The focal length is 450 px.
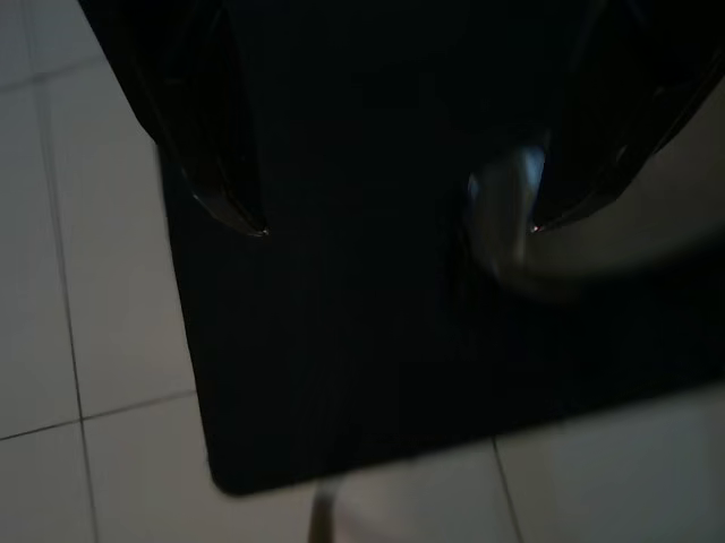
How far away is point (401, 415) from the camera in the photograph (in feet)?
1.58

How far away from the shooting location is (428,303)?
490 mm

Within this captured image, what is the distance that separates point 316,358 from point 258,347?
2.64 inches

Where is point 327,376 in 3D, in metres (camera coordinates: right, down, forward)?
(-0.038, 0.106, 0.493)

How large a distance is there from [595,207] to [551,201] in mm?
12

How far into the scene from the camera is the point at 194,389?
0.55 meters

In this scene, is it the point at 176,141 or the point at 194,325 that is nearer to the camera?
the point at 176,141

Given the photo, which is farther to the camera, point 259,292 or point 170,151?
point 259,292

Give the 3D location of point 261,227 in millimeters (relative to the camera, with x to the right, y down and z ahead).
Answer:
(-23, -11, 100)

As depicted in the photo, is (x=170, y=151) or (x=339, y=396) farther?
(x=339, y=396)

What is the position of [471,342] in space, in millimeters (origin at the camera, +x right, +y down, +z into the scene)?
(116, 67, 480)

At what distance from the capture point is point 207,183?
7.9 cm

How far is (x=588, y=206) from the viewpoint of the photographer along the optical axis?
88 millimetres

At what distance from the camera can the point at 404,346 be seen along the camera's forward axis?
48.9 cm

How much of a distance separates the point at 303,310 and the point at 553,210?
42.5 centimetres

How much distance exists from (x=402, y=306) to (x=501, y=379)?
13.0 cm

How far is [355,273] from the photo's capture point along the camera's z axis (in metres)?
0.51

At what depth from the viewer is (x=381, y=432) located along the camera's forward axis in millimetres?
480

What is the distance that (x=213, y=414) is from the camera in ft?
1.64

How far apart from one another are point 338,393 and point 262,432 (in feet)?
0.31

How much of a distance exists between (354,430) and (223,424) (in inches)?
5.73
